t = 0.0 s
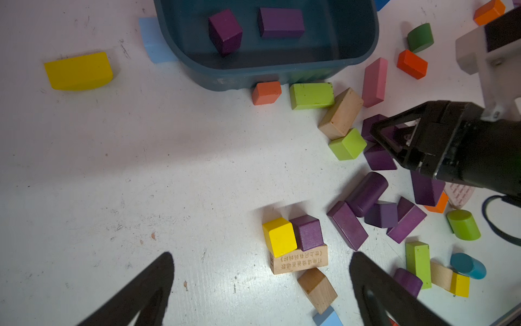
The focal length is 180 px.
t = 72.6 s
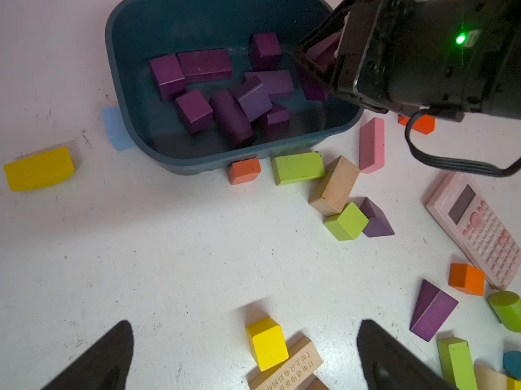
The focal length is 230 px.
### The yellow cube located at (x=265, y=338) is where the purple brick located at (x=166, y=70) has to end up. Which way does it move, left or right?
Right

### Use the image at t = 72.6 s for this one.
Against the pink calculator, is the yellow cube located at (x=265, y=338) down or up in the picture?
Down

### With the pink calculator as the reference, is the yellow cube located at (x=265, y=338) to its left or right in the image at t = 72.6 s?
Left

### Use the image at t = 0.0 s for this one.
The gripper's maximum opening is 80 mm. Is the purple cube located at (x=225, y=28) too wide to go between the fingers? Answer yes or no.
No

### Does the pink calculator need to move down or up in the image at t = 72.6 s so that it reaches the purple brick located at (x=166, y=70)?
Up

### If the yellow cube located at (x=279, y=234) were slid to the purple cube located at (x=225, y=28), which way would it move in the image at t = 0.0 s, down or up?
Up

